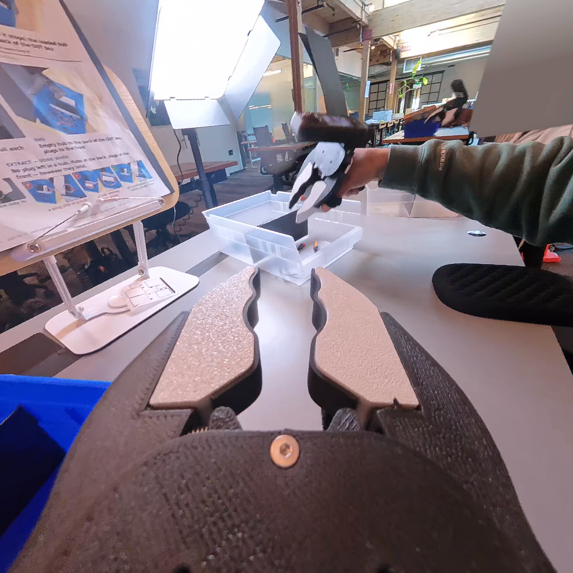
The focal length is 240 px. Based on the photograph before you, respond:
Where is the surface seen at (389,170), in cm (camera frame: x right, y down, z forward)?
(16.8, -19.0, 39.3)

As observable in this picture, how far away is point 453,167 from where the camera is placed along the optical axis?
1.172 feet

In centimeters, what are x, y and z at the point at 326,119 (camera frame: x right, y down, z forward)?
(5.6, -23.2, 33.5)

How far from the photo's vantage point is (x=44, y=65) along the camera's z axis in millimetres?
315

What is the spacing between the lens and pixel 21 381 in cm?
18.8

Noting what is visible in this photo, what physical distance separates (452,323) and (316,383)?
34.0cm

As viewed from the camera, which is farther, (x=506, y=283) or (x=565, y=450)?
(x=506, y=283)

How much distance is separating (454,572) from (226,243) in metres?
0.555

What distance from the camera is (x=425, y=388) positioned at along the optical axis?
6.7cm

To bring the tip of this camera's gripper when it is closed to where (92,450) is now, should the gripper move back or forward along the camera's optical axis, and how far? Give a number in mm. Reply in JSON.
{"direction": "back", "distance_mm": 91}

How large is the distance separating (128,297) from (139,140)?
10.84 inches

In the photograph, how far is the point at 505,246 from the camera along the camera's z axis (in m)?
0.491

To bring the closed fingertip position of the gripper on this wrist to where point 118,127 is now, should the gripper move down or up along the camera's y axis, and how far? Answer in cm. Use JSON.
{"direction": "up", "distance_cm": 24.6}

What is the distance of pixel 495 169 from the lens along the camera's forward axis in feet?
1.108

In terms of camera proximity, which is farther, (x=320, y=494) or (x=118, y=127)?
(x=118, y=127)

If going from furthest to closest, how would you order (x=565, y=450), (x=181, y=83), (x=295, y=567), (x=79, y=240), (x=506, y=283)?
(x=181, y=83) > (x=506, y=283) > (x=79, y=240) > (x=565, y=450) > (x=295, y=567)

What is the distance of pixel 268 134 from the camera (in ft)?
12.181

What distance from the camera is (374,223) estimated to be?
0.663 m

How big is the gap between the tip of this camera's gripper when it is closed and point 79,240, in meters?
0.339

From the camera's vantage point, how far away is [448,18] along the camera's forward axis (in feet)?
15.361

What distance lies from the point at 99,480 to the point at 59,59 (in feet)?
1.722

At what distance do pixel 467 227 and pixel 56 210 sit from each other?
2.567 ft

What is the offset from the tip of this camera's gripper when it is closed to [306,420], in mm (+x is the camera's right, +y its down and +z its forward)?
(20, 145, 98)

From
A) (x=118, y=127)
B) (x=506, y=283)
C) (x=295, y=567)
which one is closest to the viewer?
(x=295, y=567)

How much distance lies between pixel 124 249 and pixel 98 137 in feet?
5.874

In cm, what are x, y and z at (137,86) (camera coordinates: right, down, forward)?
(-251.8, -337.0, 406.1)

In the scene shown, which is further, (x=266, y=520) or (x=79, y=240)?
(x=79, y=240)
